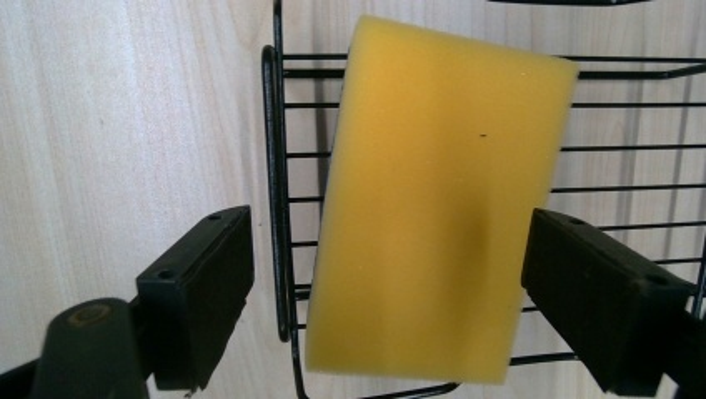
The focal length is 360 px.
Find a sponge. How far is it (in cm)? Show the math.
Pixel: (438, 198)
Edges: (393, 376), (468, 38)
Apparent size = √((468 - 393)² + (376 - 38)²) = 346 px
Physical size ≈ 10.9 cm
Depth = focal length × physical size / apparent size = 360 × 10.9 / 346 = 11.3 cm
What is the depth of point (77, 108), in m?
0.156
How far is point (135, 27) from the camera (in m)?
0.153
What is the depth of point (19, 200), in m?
0.159
